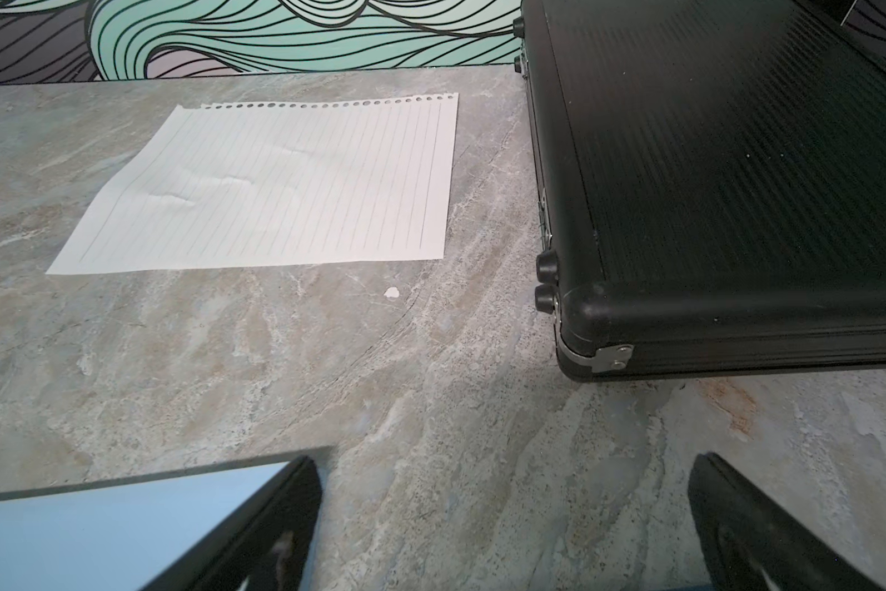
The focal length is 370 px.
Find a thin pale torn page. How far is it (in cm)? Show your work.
Location: (254, 182)
Endpoints: (100, 190), (450, 175)
Size in pixels = √((450 - 100)² + (190 - 175)²) = 350 px
Actual size ≈ 25.3 cm
Distance from the camera = focal length · actual size / size in pixels = 370 · 25.3 / 350 = 26.7 cm
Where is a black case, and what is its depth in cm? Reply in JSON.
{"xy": [780, 217], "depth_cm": 15.6}
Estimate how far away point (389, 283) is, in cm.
21.7
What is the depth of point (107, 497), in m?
0.156
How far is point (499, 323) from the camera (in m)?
0.201
